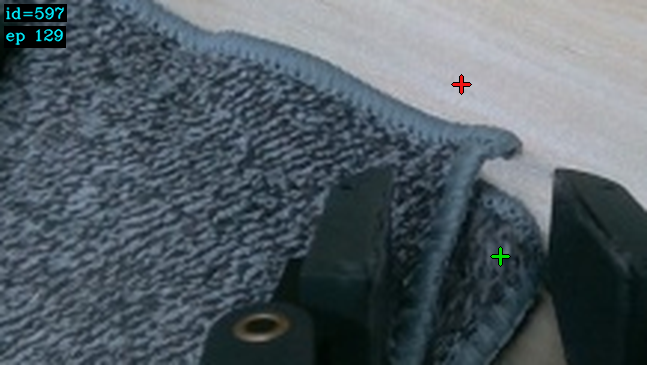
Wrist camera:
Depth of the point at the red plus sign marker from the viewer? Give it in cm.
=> roughly 12.6 centimeters
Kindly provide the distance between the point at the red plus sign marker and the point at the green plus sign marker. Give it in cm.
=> roughly 4.6 centimeters
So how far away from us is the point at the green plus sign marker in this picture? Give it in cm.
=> roughly 9.2 centimeters
